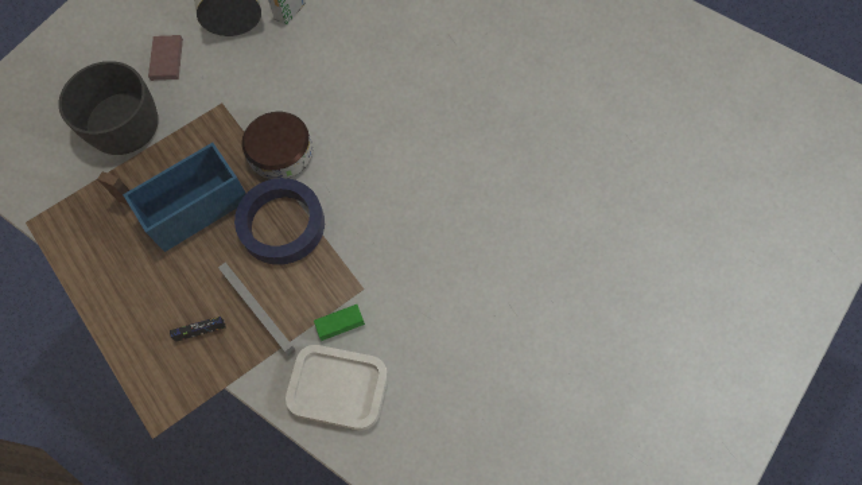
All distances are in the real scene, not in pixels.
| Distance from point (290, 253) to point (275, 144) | 5.7 inches |
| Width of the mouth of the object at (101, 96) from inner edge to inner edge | 3.9 inches |
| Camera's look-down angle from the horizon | 67° |
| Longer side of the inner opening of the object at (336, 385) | 3.4 inches |
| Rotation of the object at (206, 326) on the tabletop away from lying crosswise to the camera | 16° |
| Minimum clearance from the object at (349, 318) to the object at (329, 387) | 0.3 inches |
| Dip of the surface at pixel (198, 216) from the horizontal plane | 90° |
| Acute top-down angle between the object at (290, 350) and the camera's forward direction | 38° |
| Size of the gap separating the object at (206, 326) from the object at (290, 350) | 1.3 inches |
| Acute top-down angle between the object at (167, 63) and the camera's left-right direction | 87° |
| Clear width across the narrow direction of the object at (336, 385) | 2.5 inches |
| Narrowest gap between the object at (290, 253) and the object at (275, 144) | 0.3 inches |
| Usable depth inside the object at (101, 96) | 2.3 inches |
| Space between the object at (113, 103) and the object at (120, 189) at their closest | 2.0 inches |
